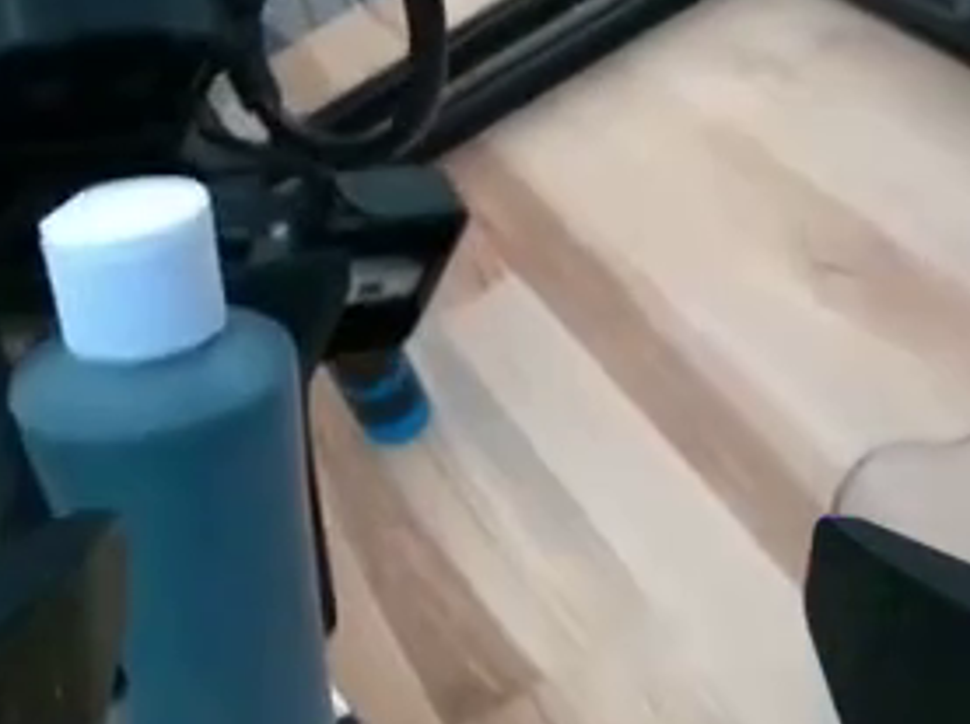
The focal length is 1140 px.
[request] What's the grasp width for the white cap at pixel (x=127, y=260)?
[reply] 0.027m
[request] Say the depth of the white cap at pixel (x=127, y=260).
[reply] 0.171m
